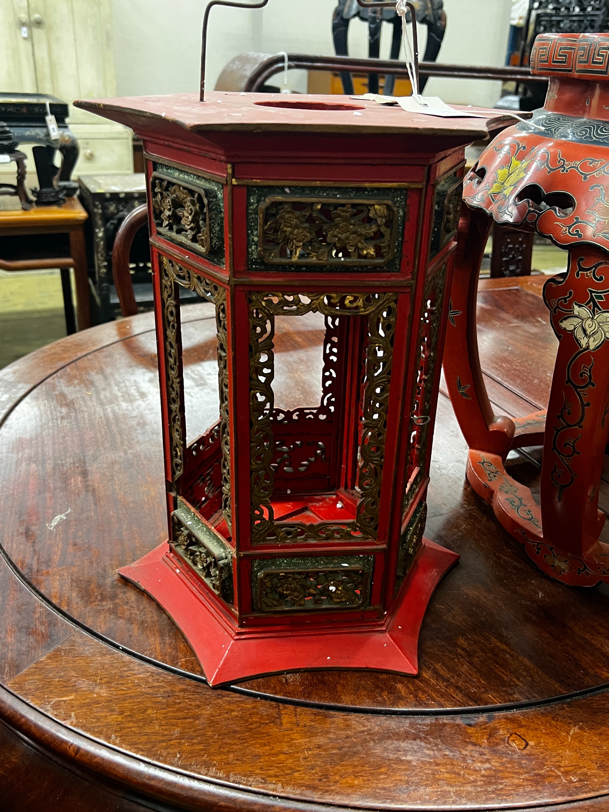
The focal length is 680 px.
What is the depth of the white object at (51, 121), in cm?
270.5
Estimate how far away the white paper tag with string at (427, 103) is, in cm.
61.9
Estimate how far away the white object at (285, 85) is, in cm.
191.8
